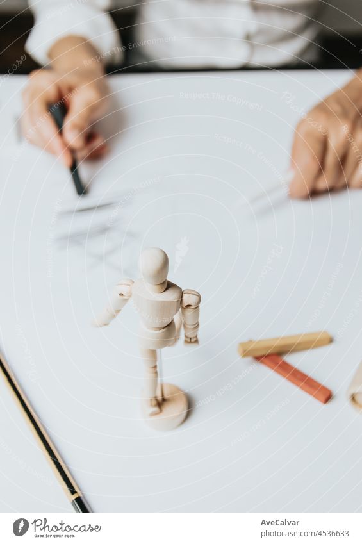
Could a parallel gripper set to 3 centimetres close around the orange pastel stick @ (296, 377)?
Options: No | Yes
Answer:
Yes
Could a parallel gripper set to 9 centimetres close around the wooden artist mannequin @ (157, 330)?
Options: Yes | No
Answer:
Yes
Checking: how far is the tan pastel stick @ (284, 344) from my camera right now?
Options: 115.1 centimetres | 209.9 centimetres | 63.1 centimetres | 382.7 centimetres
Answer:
63.1 centimetres
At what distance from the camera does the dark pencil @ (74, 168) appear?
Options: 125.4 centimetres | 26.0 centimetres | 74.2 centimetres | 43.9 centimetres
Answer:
74.2 centimetres
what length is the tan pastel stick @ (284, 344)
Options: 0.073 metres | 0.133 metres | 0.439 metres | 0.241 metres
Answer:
0.073 metres
